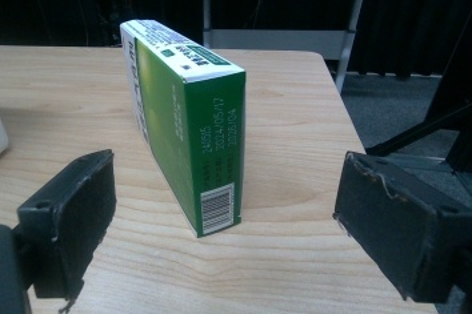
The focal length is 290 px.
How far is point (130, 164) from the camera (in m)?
0.224
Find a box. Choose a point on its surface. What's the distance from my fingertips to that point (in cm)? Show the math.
Where the fingertips would meet: pixel (219, 171), depth: about 11.2 cm
Box: pixel (186, 83), depth: about 11.2 cm
Ahead = object depth - fingertip depth = 11.2 - 11.2 = 0.0 cm
Right of the fingertips: about -1.3 cm
Down from the fingertips: about -3.4 cm
Total distance = sqrt(ahead^2 + right^2 + down^2) = sqrt(0.0^2 + (-1.3)^2 + (-3.4)^2) = 3.6 cm
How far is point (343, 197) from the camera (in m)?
0.092
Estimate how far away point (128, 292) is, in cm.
13.8
